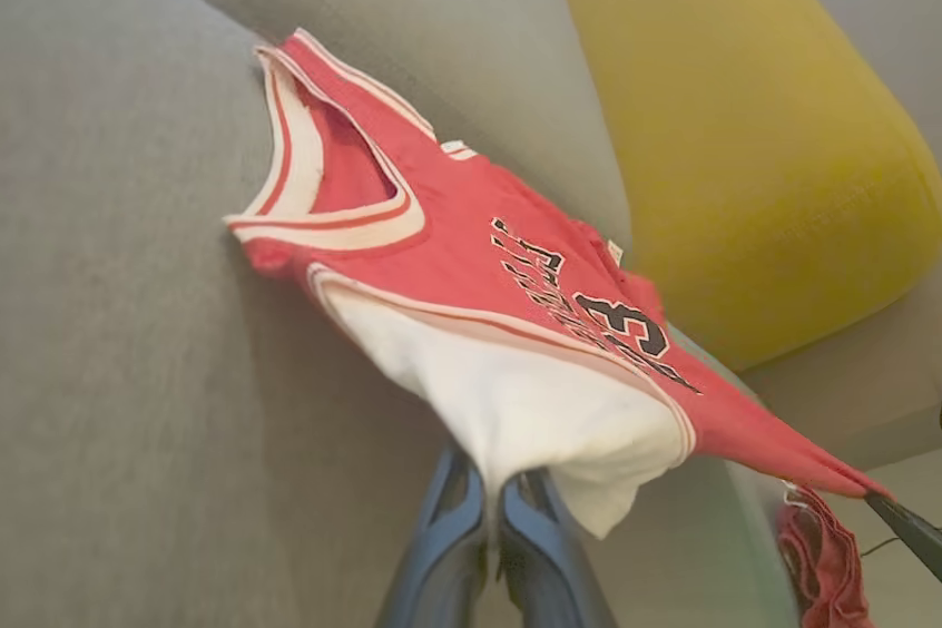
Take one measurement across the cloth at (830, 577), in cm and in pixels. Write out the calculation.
True size ~ 5.8 cm
Edges: (795, 588), (861, 568)
Size in the image = sqrt((861 - 795)**2 + (588 - 568)**2) = 69 px
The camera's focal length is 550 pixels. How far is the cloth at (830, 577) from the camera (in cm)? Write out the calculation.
Distance from the camera = focal length * true size / size in the image = 550 * 5.8 / 69 = 46.2 cm
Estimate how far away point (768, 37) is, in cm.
77.1
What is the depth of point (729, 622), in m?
0.38
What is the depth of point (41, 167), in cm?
16.9
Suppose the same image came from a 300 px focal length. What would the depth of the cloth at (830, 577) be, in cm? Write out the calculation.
Distance from the camera = focal length * true size / size in the image = 300 * 5.8 / 69 = 25.2 cm
